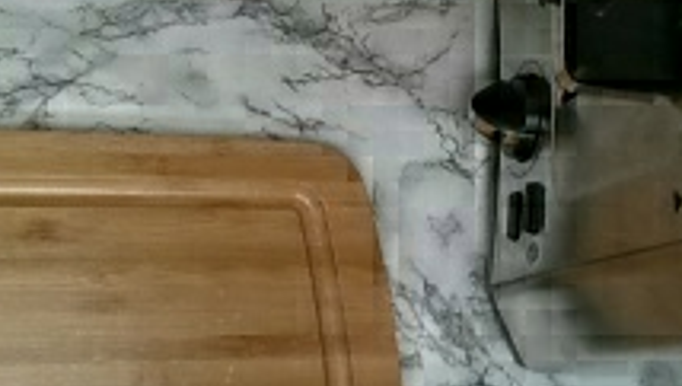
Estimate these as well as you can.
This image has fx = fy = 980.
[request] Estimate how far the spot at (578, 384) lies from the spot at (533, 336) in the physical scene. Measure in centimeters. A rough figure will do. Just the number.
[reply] 6
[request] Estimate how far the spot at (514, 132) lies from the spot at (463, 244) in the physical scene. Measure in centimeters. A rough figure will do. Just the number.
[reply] 7
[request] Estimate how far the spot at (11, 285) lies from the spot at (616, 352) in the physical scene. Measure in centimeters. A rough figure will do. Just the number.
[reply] 18
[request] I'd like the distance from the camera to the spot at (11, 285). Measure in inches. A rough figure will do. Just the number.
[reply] 12
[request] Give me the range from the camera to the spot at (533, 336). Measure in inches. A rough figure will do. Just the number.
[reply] 12
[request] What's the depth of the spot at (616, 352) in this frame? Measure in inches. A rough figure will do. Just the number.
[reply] 11
